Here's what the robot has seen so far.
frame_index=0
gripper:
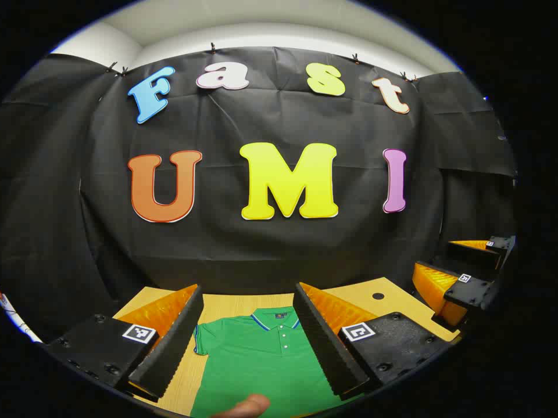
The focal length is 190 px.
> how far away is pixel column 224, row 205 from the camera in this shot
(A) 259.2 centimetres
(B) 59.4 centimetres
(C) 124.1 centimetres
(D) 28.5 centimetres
B
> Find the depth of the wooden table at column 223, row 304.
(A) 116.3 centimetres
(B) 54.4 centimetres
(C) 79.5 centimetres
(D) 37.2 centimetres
B
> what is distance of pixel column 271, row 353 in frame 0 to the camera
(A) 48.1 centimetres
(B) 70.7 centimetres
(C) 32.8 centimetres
C
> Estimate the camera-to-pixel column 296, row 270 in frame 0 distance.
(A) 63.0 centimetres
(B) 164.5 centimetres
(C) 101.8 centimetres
A
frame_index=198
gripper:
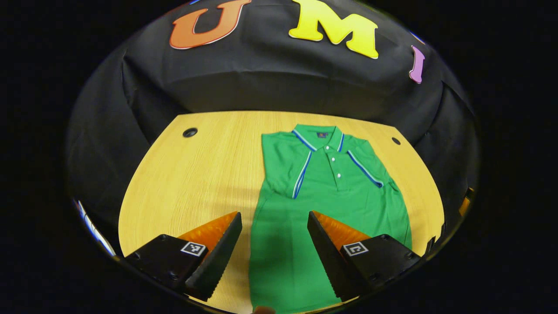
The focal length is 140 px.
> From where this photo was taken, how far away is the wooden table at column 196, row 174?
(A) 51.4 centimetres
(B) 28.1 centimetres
B
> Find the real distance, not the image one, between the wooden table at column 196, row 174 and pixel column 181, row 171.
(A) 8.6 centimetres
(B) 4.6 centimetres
B
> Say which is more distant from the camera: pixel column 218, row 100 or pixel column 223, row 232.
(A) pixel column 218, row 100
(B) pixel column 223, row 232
A
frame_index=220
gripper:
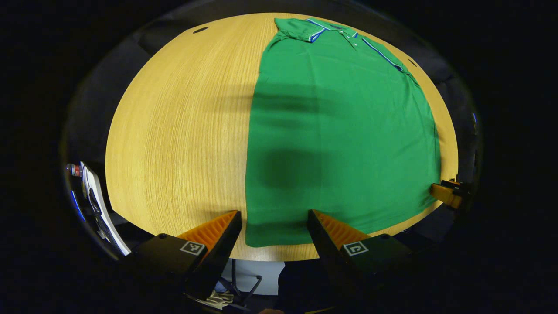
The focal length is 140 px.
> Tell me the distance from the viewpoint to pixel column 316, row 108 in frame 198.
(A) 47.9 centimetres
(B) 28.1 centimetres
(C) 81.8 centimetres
A
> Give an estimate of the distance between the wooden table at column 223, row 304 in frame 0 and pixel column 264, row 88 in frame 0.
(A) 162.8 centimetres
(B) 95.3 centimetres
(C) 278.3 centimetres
B
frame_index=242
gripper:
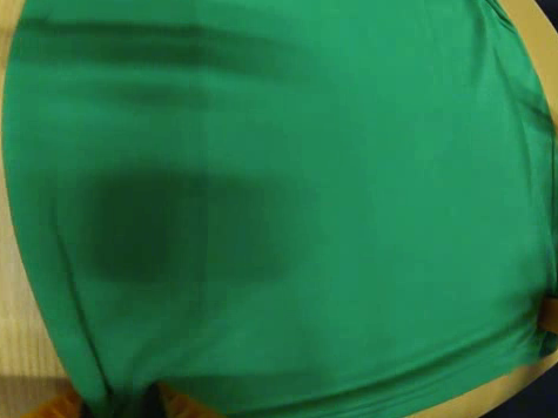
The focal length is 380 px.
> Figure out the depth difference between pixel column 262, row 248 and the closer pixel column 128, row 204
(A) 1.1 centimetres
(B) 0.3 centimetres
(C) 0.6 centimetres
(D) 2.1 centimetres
D
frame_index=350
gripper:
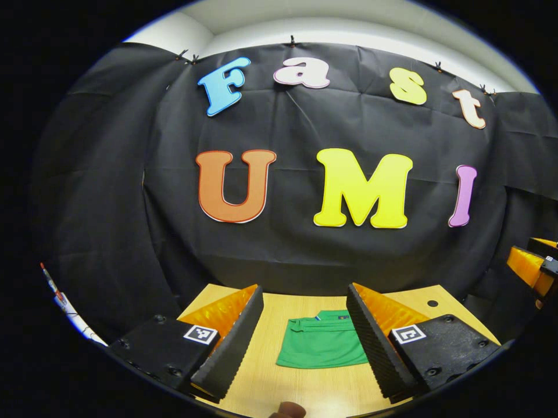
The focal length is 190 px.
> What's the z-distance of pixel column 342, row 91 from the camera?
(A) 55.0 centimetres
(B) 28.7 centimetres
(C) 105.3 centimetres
A
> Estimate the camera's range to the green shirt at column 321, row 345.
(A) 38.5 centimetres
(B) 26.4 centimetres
A
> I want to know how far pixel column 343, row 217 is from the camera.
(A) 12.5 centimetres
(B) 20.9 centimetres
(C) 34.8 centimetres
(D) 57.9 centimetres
D
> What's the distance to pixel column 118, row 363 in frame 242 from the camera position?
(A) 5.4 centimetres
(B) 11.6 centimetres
B
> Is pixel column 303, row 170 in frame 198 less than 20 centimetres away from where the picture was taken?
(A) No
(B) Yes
A
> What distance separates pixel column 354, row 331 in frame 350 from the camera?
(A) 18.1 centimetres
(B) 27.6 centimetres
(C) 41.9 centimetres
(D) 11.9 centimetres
C
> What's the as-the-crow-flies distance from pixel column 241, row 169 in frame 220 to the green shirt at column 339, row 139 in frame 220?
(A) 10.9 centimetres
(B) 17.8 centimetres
A
